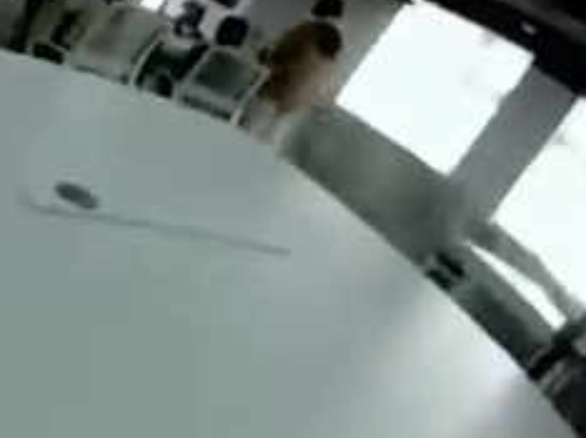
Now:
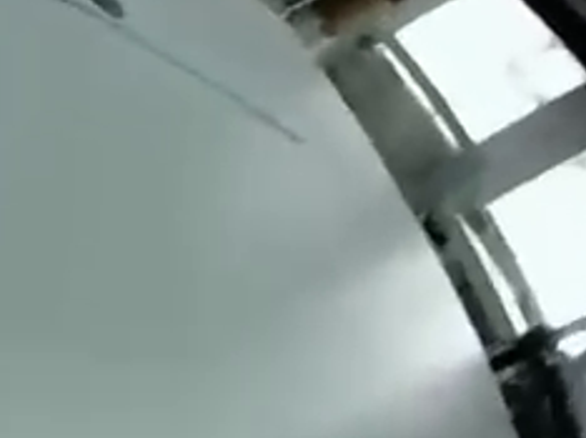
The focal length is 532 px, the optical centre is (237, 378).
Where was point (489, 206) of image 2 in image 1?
[494, 216]
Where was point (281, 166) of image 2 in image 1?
[279, 283]
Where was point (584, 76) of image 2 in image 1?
[528, 57]
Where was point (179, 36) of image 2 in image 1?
[155, 198]
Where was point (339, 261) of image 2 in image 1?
[354, 347]
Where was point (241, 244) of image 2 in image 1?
[264, 369]
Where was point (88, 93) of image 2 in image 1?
[104, 290]
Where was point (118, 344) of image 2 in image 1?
out of view
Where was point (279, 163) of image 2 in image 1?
[276, 281]
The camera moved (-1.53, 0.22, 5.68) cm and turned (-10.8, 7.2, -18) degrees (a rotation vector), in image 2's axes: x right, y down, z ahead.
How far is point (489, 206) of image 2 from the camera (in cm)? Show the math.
Match in image 1: (494, 216)
Lens distortion: too large to triangulate
Depth ≈ 404.0 cm
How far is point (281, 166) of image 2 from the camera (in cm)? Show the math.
Match in image 1: (279, 283)
Lens distortion: too large to triangulate
Depth ≈ 38.6 cm
